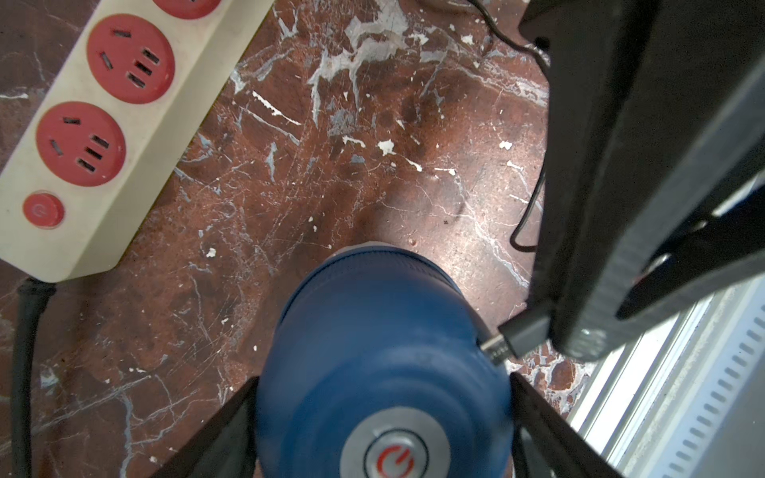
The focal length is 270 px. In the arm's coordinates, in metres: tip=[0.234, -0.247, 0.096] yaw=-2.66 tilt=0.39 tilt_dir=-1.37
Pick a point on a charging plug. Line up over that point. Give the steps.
Charging plug: at (511, 337)
Where the gripper would land: (380, 389)
Gap right in the image ≈ 0.032 m
Gap up in the image ≈ 0.027 m
Image right, in the arm's axes = (cos(yaw), sin(yaw)) = (cos(-2.66), sin(-2.66)) = (-0.886, -0.463)
Image up, in the arm's axes = (-sin(yaw), cos(yaw)) = (0.463, -0.886)
Move = gap right * image right + gap up * image up = 0.032 * (-0.886, -0.463) + 0.027 * (0.463, -0.886) = (-0.016, -0.039) m
Target = tip + move = (0.234, -0.247) + (-0.016, -0.039) = (0.218, -0.286) m
Distance to move = sqrt((-0.016)^2 + (-0.039)^2) = 0.042 m
Lined up before the move (within 0.02 m)? 0.042 >= 0.02, so no
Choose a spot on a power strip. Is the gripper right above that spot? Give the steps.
Power strip: at (82, 137)
Where the gripper would land: (380, 389)
Gap right in the image ≈ -0.136 m
Gap up in the image ≈ 0.092 m
Image right, in the arm's axes = (cos(yaw), sin(yaw)) = (cos(-2.66), sin(-2.66)) = (-0.886, -0.463)
Image up, in the arm's axes = (-sin(yaw), cos(yaw)) = (0.463, -0.886)
Move = gap right * image right + gap up * image up = -0.136 * (-0.886, -0.463) + 0.092 * (0.463, -0.886) = (0.163, -0.019) m
Target = tip + move = (0.234, -0.247) + (0.163, -0.019) = (0.397, -0.266) m
Distance to move = sqrt(0.163^2 + (-0.019)^2) = 0.164 m
Lined up (within 0.02 m)? 0.164 >= 0.02, so no
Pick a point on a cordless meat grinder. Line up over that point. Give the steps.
Cordless meat grinder: at (384, 330)
Where the gripper would land: (380, 389)
Gap right in the image ≈ -0.002 m
Gap up in the image ≈ 0.029 m
Image right, in the arm's axes = (cos(yaw), sin(yaw)) = (cos(-2.66), sin(-2.66)) = (-0.886, -0.463)
Image up, in the arm's axes = (-sin(yaw), cos(yaw)) = (0.463, -0.886)
Move = gap right * image right + gap up * image up = -0.002 * (-0.886, -0.463) + 0.029 * (0.463, -0.886) = (0.015, -0.025) m
Target = tip + move = (0.234, -0.247) + (0.015, -0.025) = (0.249, -0.272) m
Distance to move = sqrt(0.015^2 + (-0.025)^2) = 0.029 m
Lined up before the move (within 0.02 m)? 0.029 >= 0.02, so no
